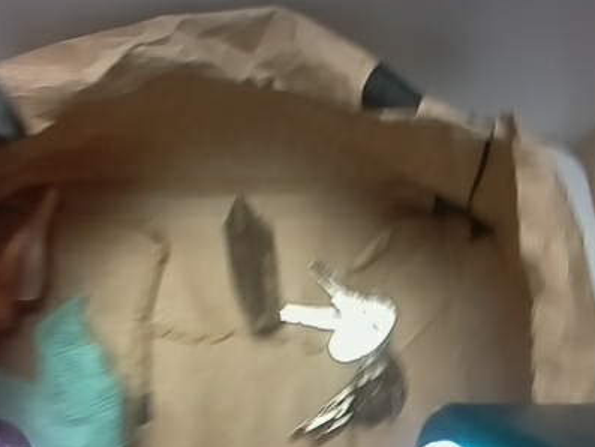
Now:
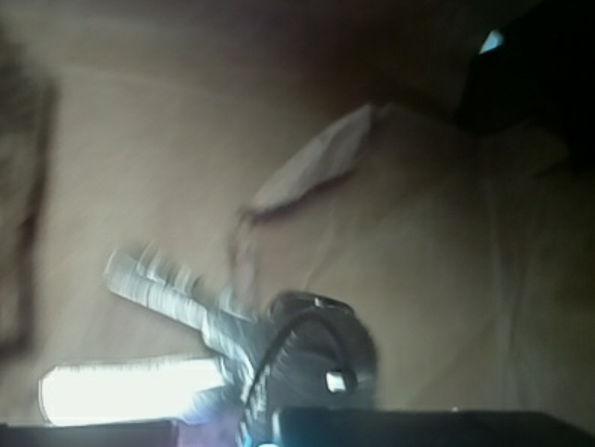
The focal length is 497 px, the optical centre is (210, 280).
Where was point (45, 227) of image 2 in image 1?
[279, 281]
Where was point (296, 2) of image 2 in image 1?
[360, 176]
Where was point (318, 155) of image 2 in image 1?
[375, 244]
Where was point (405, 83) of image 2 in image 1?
[410, 201]
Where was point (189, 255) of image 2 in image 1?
[331, 285]
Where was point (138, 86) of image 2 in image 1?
[302, 221]
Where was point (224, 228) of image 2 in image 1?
[342, 273]
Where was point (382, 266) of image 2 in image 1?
[405, 280]
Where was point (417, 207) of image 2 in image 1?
[418, 254]
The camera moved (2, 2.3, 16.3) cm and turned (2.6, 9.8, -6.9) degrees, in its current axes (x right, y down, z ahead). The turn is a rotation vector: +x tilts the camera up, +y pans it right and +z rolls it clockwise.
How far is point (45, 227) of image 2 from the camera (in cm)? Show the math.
Same point in image 1: (279, 281)
Lens distortion: small
Without the rotation = (279, 281) rotated by (-2.6, -9.8, 6.9) degrees = (192, 307)
Shift in x = 192 − 45 = 147 px
Pixels from centre = 192 − 210 = -18 px
Depth = (focal length × move right − pixels from centre × move ahead) / shift = (497 × 2 − (-18) × 16.3) / 147 = (994 − (-293.4)) / 147 = 1287.4 / 147 = 8.8 cm
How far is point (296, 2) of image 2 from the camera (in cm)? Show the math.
Same point in image 1: (360, 176)
Lens distortion: too large to triangulate
Depth ≈ 10.0 cm
